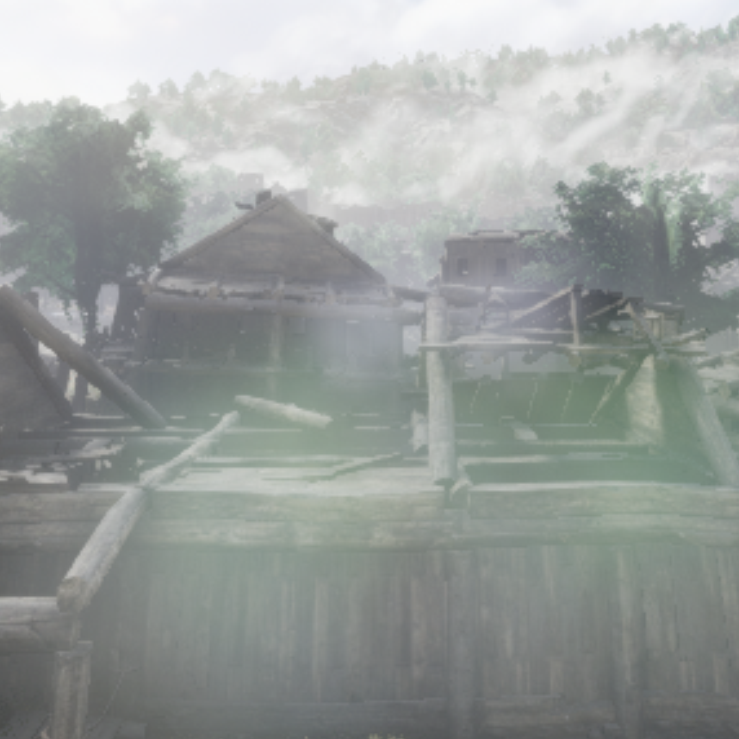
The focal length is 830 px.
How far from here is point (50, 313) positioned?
77.3 metres

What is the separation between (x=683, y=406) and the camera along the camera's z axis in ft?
50.8

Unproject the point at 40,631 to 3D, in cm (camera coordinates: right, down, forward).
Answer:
(-383, 297, 1066)

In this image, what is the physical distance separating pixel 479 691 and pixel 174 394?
68.6 ft

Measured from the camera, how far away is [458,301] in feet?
56.6

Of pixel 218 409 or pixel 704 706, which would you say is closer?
pixel 704 706

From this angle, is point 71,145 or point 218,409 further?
point 71,145

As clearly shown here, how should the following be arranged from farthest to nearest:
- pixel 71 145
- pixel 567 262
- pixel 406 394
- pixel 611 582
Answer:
pixel 71 145
pixel 567 262
pixel 406 394
pixel 611 582

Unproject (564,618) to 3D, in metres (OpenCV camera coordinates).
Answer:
(2.93, 3.56, 12.79)

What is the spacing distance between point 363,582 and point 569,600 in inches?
121

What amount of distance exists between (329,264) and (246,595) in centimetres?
2036

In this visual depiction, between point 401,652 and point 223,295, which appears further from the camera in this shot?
point 223,295

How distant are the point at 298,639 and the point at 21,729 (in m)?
3.83

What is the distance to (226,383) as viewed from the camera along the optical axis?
3153 cm

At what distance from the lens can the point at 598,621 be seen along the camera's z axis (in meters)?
12.8

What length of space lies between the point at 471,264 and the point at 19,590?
2965 cm

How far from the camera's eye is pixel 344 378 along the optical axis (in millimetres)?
29743

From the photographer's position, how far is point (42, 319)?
59.2ft

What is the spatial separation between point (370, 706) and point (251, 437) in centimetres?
778

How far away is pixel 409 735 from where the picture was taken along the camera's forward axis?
42.3ft

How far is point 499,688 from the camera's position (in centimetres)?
1284

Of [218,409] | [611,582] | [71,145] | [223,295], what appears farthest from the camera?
[71,145]

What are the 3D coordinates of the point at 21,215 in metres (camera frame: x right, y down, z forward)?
(-15.95, -7.34, 38.63)
